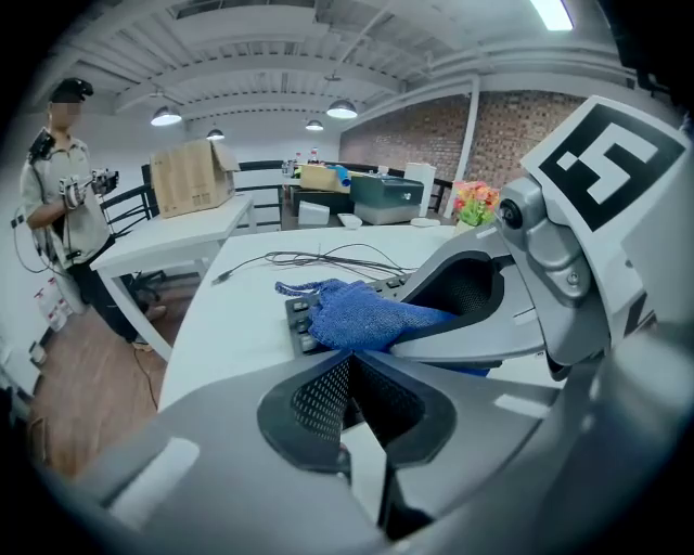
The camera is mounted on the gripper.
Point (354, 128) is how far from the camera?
approximately 401.5 cm
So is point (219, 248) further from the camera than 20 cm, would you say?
yes
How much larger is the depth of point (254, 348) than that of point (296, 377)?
approximately 7.9 cm
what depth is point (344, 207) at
approximately 54.9 cm
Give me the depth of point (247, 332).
approximately 15.6 cm
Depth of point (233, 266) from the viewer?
approximately 25.1 cm
